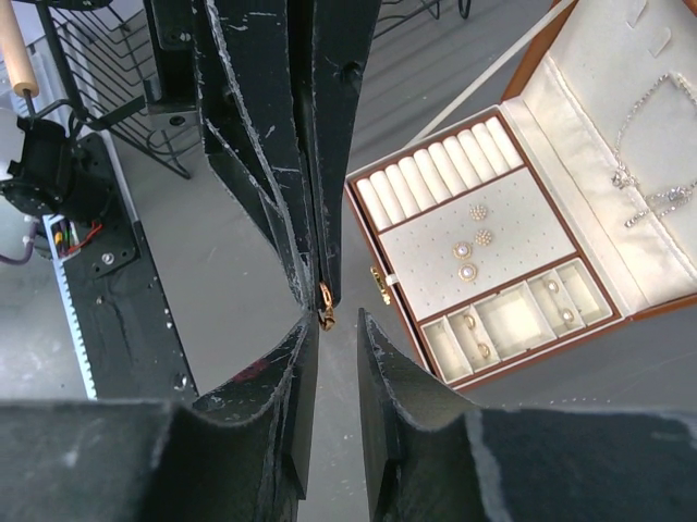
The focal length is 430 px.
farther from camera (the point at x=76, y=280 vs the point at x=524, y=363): the point at x=76, y=280
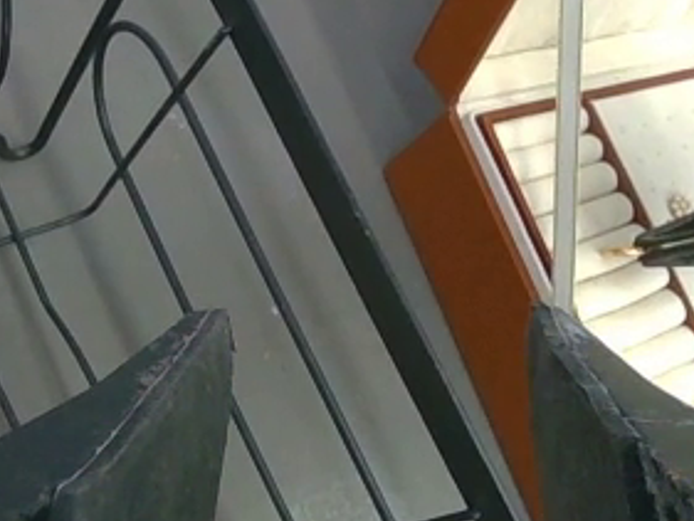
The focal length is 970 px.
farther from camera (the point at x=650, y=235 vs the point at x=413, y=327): the point at x=650, y=235
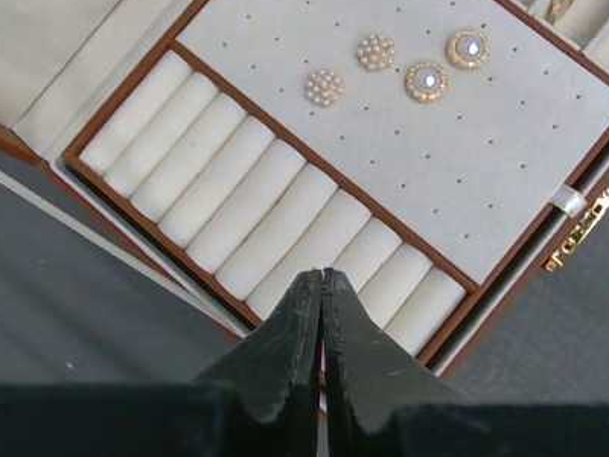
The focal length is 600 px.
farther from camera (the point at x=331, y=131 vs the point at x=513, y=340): the point at x=513, y=340
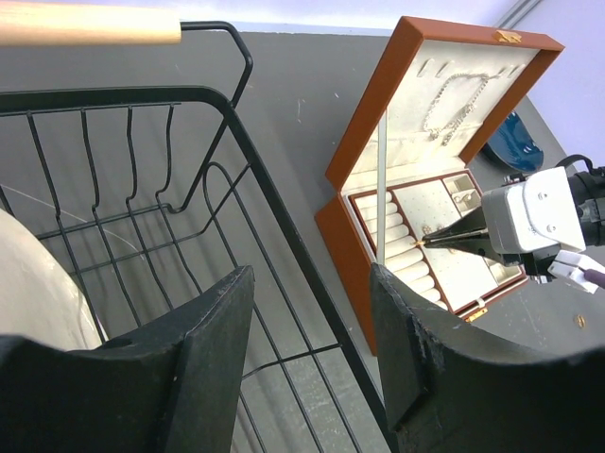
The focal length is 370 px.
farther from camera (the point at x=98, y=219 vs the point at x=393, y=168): the point at x=393, y=168
